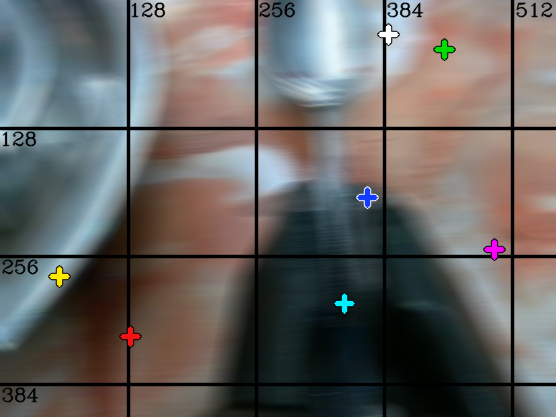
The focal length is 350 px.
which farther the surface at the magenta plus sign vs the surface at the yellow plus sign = The surface at the magenta plus sign.
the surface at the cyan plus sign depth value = 7.9 centimeters.
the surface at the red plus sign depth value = 8.8 centimeters.
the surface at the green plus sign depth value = 16.8 centimeters.
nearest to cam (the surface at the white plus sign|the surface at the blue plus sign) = The surface at the blue plus sign.
